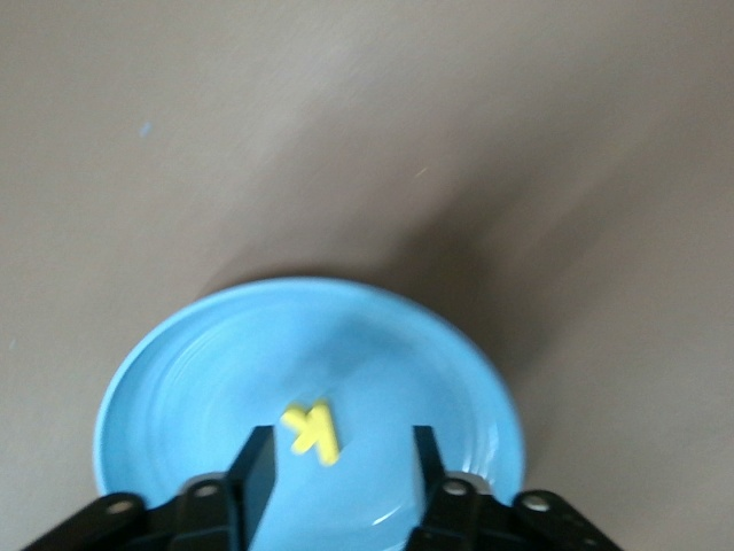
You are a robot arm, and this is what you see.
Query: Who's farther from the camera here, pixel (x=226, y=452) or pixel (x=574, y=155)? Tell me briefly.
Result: Pixel (x=226, y=452) sits farther back.
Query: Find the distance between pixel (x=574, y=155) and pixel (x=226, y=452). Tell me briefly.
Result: Around 21.5 cm, point to point.
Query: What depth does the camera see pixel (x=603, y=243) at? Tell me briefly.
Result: Its depth is about 20.1 cm.
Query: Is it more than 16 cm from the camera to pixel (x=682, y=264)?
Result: yes
